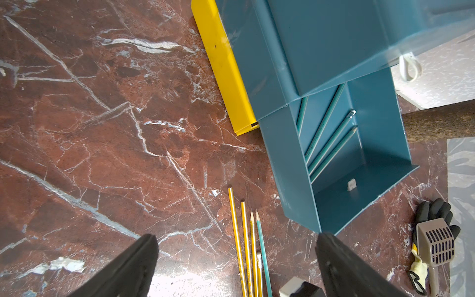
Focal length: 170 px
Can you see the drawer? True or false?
true
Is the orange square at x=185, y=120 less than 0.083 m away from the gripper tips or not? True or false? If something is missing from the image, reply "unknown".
unknown
